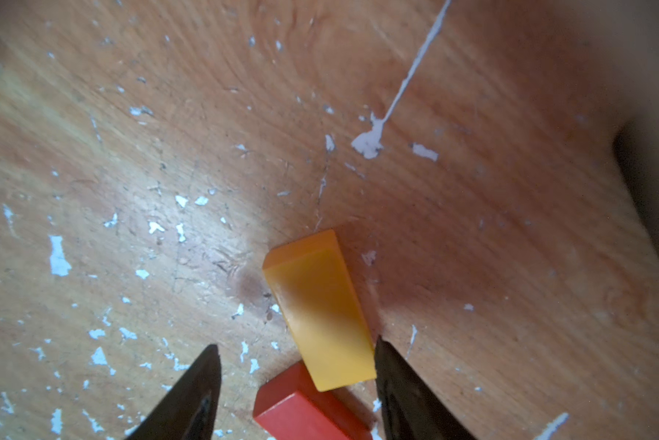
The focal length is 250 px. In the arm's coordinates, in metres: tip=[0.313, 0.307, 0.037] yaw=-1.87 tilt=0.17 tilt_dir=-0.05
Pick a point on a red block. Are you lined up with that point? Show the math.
Red block: pixel (297, 409)
Going straight down, the gripper lands at: (301, 345)
Offset right in the picture ≈ -0.002 m
Offset up in the picture ≈ -0.034 m
Picture right, in the arm's axes = (cos(yaw), sin(yaw)) = (cos(-1.87), sin(-1.87)) = (-0.295, -0.956)
Picture up, in the arm's axes = (-sin(yaw), cos(yaw)) = (0.956, -0.295)
Move = offset right × picture right + offset up × picture up = -0.002 × (-0.295, -0.956) + (-0.034) × (0.956, -0.295) = (-0.032, 0.012) m
Goal = tip + move = (0.313, 0.307) + (-0.032, 0.012) = (0.281, 0.319) m
Length of the move = √((-0.032)² + 0.012²) = 0.034 m
Lined up (within 0.02 m)? 0.034 ≥ 0.02, so no
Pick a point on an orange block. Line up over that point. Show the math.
Orange block: pixel (319, 310)
Going straight down, the gripper lands at: (301, 345)
Offset right in the picture ≈ 0.006 m
Offset up in the picture ≈ 0.017 m
Picture right, in the arm's axes = (cos(yaw), sin(yaw)) = (cos(-1.87), sin(-1.87)) = (-0.295, -0.956)
Picture up, in the arm's axes = (-sin(yaw), cos(yaw)) = (0.956, -0.295)
Move = offset right × picture right + offset up × picture up = 0.006 × (-0.295, -0.956) + 0.017 × (0.956, -0.295) = (0.014, -0.011) m
Goal = tip + move = (0.313, 0.307) + (0.014, -0.011) = (0.327, 0.296) m
Length of the move = √(0.014² + (-0.011)²) = 0.018 m
Lined up already (within 0.02 m)? 0.018 < 0.02, so yes
